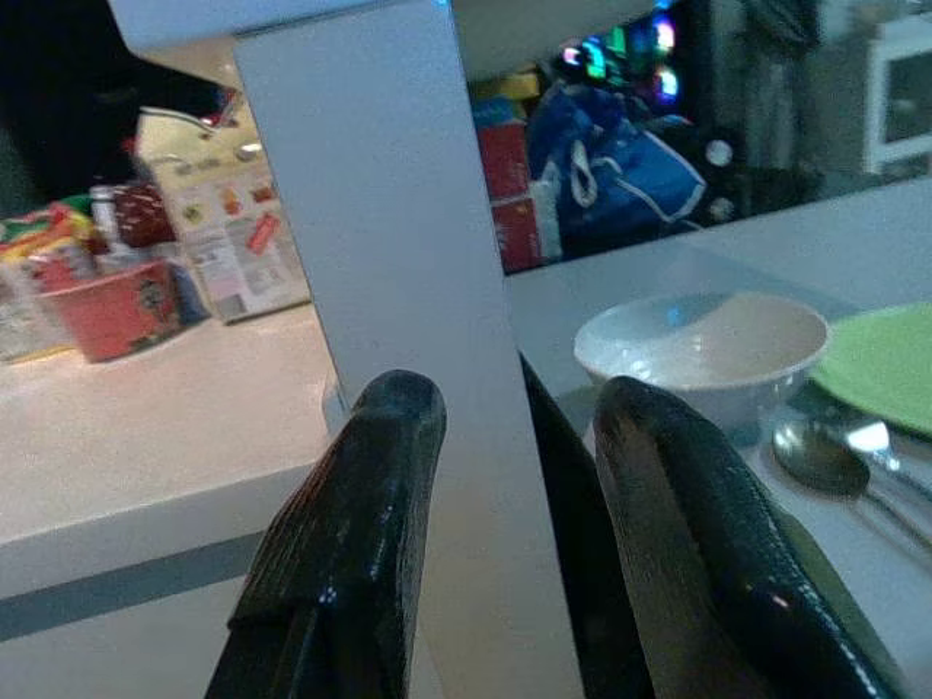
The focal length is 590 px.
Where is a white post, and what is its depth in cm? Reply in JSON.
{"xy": [357, 93], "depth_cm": 24.3}
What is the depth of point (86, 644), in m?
0.299
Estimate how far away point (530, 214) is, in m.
0.867
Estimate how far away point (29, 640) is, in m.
0.293
